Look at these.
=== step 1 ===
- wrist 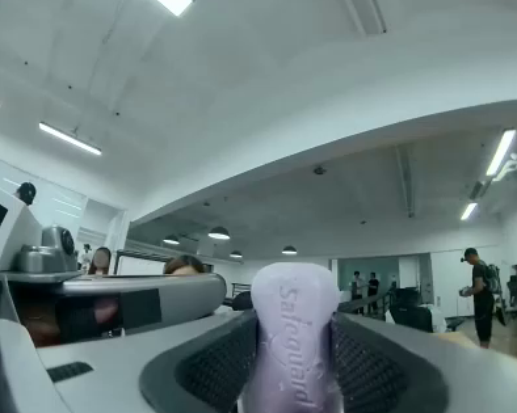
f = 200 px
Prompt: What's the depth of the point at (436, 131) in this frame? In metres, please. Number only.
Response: 0.85

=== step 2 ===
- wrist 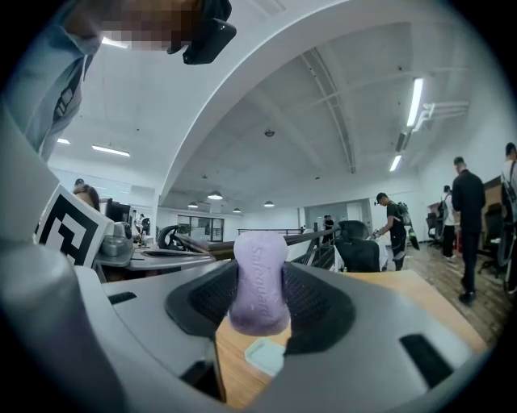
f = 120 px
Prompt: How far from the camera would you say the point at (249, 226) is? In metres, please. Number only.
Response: 6.68

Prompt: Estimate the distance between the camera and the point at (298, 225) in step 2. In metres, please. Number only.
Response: 5.57

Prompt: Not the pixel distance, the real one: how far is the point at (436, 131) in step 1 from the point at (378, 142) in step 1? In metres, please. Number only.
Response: 0.36

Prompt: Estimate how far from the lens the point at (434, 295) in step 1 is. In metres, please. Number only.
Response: 3.41

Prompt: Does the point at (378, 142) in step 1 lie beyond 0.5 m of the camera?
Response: Yes.

